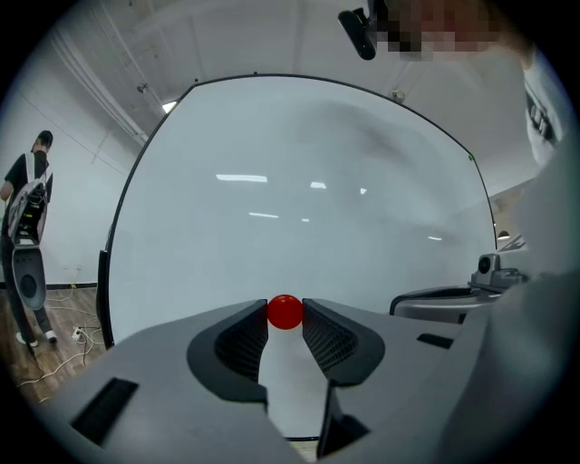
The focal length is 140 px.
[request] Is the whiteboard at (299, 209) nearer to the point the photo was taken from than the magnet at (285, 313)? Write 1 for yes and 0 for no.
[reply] 0
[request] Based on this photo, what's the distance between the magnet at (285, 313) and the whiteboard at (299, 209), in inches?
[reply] roughly 5.5 in
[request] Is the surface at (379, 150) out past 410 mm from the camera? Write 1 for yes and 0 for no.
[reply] 0
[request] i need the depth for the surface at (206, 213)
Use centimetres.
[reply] It's roughly 19.2 cm from the lens.
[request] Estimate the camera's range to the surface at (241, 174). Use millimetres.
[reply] Depth: 201 mm.
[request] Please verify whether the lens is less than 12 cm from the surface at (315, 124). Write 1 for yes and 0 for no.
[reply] 0
